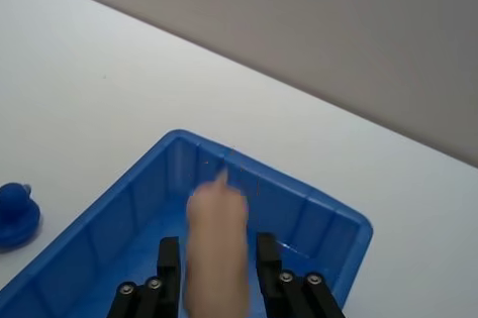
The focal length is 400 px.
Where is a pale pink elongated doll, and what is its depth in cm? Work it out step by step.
Position in the image: (216, 213)
Opposite edges: (186, 252), (247, 252)
Span in pixels = 247 − 186 = 61 px
Physical span ≈ 2.6 cm
Distance = focal length × physical span ÷ span in pixels = 400 × 2.6 ÷ 61 = 17.0 cm
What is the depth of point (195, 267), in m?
0.16
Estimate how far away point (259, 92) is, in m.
0.50
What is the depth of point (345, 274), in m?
0.26
